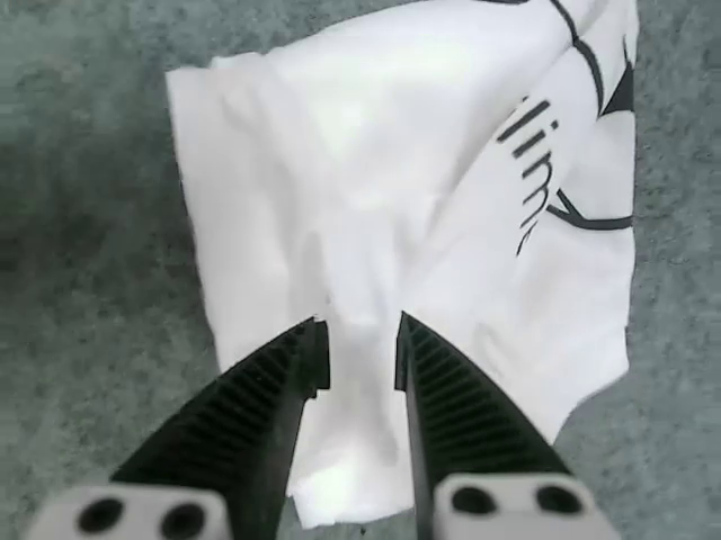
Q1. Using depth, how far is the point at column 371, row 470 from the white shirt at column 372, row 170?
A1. It comes to 108 millimetres.

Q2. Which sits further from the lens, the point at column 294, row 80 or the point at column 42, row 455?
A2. The point at column 42, row 455 is deeper.

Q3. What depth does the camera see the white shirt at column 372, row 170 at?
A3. Looks like 157 millimetres.

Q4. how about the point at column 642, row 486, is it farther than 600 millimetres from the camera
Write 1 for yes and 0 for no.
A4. 0

